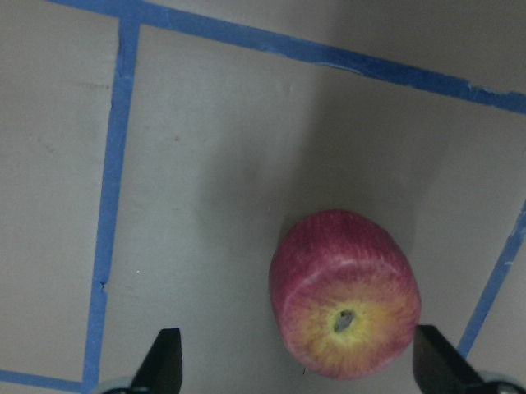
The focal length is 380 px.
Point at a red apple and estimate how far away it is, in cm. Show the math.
Pixel: (346, 299)
Edge pixels: (314, 214), (372, 373)
Apparent size = sqrt((372 - 314)^2 + (373 - 214)^2) = 169 px
Physical size ≈ 8.0 cm
Depth = focal length * physical size / apparent size = 380 * 8.0 / 169 = 18.0 cm
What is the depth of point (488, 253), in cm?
23.3
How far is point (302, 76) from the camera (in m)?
0.19
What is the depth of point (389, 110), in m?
0.20
